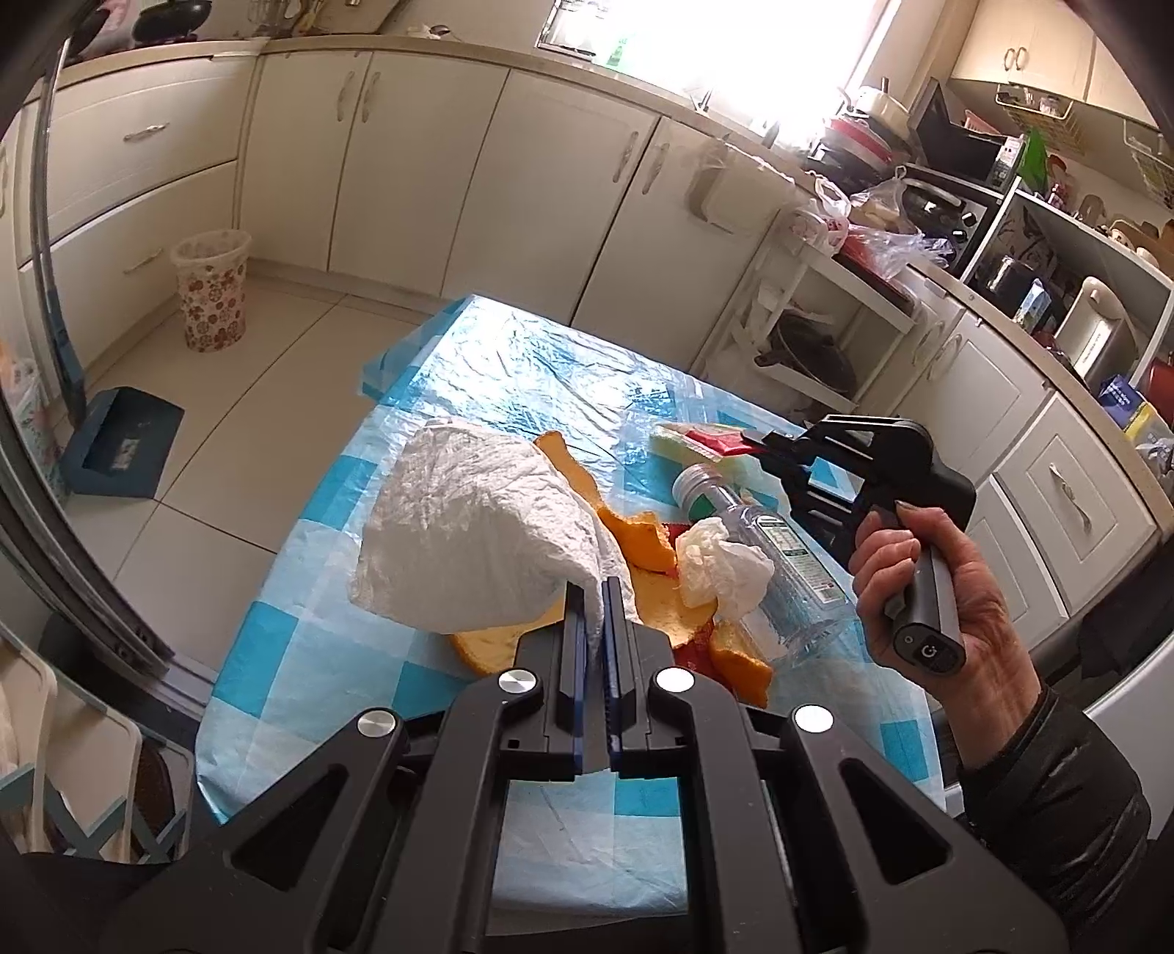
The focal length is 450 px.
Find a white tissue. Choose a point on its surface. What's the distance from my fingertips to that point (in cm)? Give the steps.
Where the fingertips would meet: pixel (583, 595), depth ≈ 13.1 cm
White tissue: pixel (723, 571), depth ≈ 24.8 cm
Forward = object depth − fingertip depth = 24.8 − 13.1 = 11.7 cm
Right of the fingertips ≈ 8.0 cm
Down from the fingertips ≈ 1.9 cm
Total distance = √(forward² + right² + down²) = √(11.7² + 8.0² + 1.9²) = 14.3 cm
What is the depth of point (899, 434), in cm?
23.9
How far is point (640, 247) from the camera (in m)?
1.02
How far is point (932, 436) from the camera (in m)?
0.77
